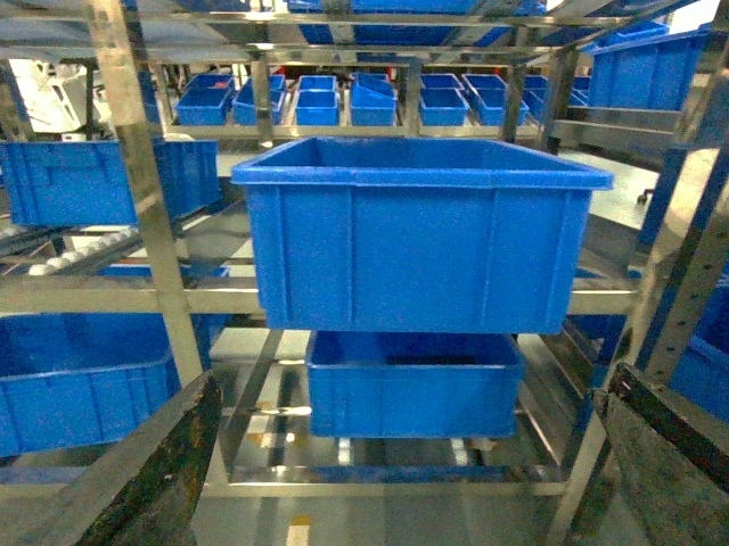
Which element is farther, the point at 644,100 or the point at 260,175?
the point at 644,100

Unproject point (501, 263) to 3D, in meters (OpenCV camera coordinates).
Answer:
(0.122, -0.020, 0.451)

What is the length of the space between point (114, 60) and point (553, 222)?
0.479 metres

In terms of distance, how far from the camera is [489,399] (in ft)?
2.947

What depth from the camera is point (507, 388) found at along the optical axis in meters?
0.889

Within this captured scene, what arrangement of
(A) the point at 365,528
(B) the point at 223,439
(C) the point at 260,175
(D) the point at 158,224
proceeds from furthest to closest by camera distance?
(A) the point at 365,528, (B) the point at 223,439, (D) the point at 158,224, (C) the point at 260,175

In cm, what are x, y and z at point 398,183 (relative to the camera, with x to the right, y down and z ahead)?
(1.9, -8.8, 40.7)

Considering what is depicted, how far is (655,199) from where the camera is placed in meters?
0.607

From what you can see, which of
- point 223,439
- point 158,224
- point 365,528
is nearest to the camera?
point 158,224

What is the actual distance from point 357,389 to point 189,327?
35.6cm

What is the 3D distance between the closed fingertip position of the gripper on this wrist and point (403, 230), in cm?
34.4

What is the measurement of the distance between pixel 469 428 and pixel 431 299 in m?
0.546

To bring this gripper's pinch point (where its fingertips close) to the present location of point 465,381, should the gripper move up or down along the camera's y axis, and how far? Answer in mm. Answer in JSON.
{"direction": "down", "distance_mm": 166}

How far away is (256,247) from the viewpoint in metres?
0.456

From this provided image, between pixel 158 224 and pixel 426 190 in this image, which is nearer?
pixel 426 190

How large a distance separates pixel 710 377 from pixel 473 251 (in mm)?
607

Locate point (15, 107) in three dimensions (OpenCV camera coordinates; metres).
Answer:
(-0.856, -0.418, 1.087)

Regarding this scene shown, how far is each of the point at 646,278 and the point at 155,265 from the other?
2.169 ft

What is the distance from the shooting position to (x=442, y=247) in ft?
1.455

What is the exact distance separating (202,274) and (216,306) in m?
0.094

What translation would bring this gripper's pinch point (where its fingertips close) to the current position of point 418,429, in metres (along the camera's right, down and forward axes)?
(0.075, 0.269, 0.819)

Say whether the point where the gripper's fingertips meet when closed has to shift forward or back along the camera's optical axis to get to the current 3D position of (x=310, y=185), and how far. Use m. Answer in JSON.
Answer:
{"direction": "forward", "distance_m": 0.318}

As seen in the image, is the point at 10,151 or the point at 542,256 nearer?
the point at 542,256

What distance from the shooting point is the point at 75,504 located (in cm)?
6.4

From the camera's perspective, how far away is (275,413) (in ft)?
3.554

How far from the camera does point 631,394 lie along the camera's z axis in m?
0.092

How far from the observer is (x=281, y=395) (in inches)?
51.94
